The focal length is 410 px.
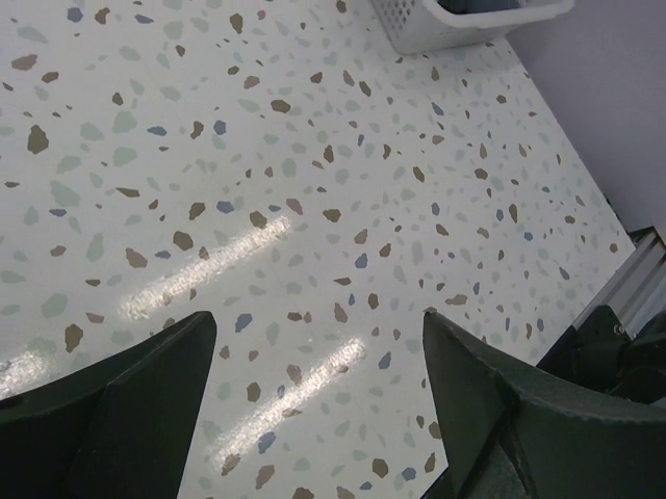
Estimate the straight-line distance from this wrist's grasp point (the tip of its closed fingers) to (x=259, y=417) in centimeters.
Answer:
23.6

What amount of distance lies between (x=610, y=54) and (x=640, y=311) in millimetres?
368

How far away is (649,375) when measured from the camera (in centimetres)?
38.8

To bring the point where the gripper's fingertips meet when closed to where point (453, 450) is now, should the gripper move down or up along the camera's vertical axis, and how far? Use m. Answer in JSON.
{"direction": "down", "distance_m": 0.030}

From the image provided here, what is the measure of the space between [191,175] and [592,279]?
0.534 metres

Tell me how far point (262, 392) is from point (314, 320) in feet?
0.259

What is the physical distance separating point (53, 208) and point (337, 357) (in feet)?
0.889

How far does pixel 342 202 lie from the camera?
42.8cm

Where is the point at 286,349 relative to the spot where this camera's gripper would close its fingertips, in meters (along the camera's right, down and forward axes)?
(-0.040, 0.063, 0.219)

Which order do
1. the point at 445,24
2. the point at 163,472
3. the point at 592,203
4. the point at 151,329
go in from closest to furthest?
the point at 163,472
the point at 151,329
the point at 445,24
the point at 592,203

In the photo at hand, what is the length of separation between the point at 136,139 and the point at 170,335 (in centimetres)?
30.3

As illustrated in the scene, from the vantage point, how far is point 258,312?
0.365 m

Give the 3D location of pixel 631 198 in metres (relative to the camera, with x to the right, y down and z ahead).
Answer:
(0.461, -0.087, 0.635)

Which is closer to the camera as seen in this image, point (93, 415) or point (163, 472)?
point (93, 415)

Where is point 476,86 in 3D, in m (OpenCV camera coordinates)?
(0.188, -0.230, 0.557)

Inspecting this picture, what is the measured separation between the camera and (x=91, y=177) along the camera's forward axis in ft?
1.102

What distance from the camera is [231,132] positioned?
396mm

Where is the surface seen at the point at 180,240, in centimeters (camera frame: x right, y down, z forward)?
(-13.9, -1.1, 35.3)

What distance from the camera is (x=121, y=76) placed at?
14.37 inches

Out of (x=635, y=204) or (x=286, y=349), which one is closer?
(x=286, y=349)

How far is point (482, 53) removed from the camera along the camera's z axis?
0.580 metres

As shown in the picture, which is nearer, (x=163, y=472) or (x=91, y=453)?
(x=91, y=453)

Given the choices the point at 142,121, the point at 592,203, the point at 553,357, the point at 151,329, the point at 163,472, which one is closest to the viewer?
the point at 163,472

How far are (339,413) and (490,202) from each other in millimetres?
320

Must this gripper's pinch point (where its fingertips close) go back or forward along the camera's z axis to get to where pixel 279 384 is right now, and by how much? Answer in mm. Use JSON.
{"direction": "forward", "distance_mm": 209}

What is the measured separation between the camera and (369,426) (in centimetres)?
38.1

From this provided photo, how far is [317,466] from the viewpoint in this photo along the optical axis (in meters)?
0.354
